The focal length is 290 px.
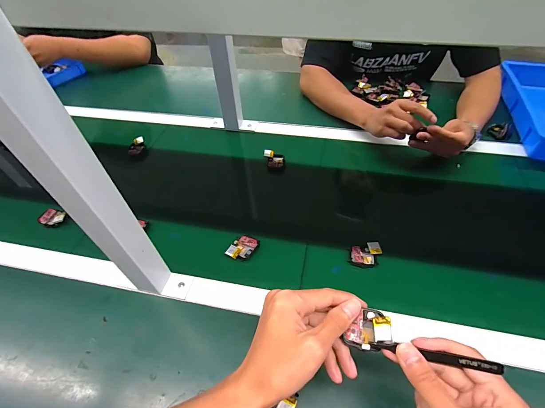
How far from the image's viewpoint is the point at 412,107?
1.819 ft

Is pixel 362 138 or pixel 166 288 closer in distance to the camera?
pixel 166 288

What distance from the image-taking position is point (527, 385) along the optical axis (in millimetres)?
355

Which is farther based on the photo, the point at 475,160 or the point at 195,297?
the point at 475,160

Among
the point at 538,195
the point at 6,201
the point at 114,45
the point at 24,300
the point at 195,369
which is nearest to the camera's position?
the point at 195,369

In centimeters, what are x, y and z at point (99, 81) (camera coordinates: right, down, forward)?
(-60.7, -42.9, 101.1)

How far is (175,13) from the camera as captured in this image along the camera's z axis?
0.610 ft

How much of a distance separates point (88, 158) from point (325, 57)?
2.351 feet

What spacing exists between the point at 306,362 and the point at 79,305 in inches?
14.79

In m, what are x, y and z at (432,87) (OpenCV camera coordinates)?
(0.485, -0.355, 0.874)

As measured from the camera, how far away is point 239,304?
435mm

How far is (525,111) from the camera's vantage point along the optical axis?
0.653m

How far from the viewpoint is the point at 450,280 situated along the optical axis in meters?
0.470

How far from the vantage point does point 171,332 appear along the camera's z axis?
41.1 cm

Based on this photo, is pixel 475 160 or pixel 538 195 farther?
pixel 538 195

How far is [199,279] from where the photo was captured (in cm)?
46.3

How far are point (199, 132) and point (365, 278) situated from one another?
1.731 feet

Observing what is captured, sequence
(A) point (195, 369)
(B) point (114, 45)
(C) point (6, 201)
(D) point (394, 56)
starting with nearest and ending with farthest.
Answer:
(A) point (195, 369)
(C) point (6, 201)
(D) point (394, 56)
(B) point (114, 45)

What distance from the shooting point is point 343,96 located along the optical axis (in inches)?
27.41

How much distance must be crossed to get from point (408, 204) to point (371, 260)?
1.189 metres

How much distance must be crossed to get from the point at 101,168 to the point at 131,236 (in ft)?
0.328

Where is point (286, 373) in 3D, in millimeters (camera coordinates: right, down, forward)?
(12, 141, 239)

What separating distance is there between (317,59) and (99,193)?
697 mm
